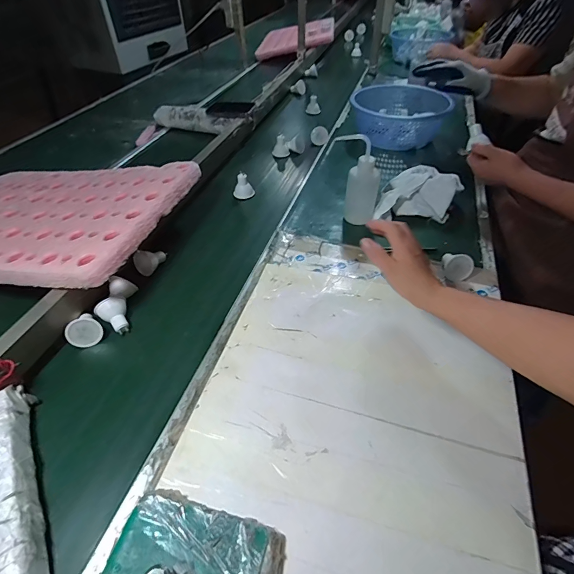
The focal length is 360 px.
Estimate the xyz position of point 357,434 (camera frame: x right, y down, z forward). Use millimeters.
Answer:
(86, 180, 438)

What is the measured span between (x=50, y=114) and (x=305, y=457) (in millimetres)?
2462

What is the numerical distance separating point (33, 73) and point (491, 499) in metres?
2.59

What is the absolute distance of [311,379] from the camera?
49.9 centimetres

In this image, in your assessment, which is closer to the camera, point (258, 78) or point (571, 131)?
point (571, 131)

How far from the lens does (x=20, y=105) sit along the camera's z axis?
1.98 metres

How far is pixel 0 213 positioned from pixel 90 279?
36.1cm

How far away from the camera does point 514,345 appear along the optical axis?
1.314ft

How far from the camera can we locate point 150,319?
1.913 ft

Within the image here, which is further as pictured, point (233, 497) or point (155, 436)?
point (155, 436)

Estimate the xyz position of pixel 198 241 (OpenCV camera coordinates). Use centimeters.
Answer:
(-18.2, -9.4, 73.6)

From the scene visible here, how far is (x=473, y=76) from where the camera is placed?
0.85 metres

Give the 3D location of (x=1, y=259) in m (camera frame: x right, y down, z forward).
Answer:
(-0.448, -0.044, 0.563)

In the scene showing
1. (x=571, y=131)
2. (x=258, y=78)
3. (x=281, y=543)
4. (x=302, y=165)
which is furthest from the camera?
(x=258, y=78)

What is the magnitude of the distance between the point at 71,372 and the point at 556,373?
61.7 centimetres

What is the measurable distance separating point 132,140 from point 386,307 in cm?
98.6

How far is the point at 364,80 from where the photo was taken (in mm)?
1548

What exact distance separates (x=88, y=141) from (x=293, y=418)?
3.657 ft

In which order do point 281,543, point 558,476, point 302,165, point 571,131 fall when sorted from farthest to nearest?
point 302,165, point 571,131, point 558,476, point 281,543

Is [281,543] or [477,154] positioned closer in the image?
[281,543]

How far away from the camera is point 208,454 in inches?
16.76

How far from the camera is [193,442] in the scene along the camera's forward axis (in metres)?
0.44

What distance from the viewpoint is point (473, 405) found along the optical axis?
46.7 cm
